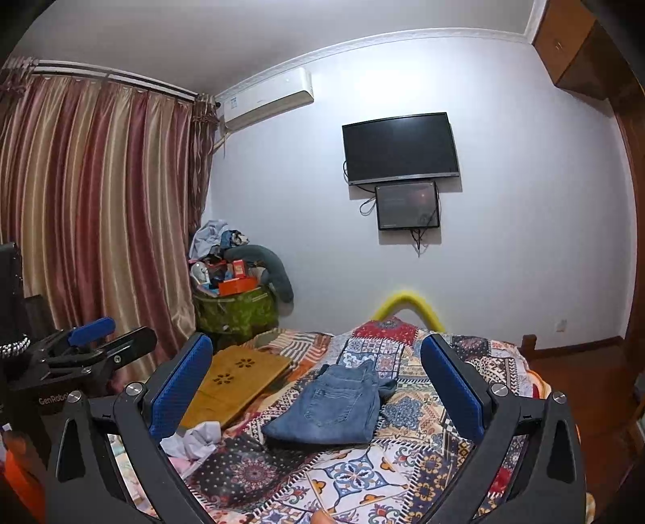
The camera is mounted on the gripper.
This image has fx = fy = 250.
The real-world distance between the wooden lap tray at pixel (x=238, y=379) and the point at (x=468, y=393) is approximately 0.88 meters.
The segment joining the point at (x=131, y=127) and the point at (x=428, y=110) has a length of 2.15 meters.
The distance between the lens and the wooden lap tray at pixel (x=238, y=379) is 0.81 meters.
The point at (x=153, y=190) lies at roughly 1.53 meters from the camera.
The estimated depth of the point at (x=468, y=393) from the camera is 0.07 meters.
The estimated depth of the point at (x=229, y=186) from the camera is 2.07 meters.
Of the point at (x=328, y=328) and the point at (x=428, y=110), the shallower in depth is the point at (x=428, y=110).
The actual distance between the point at (x=229, y=186) and the point at (x=354, y=207) is close to 1.18 meters.
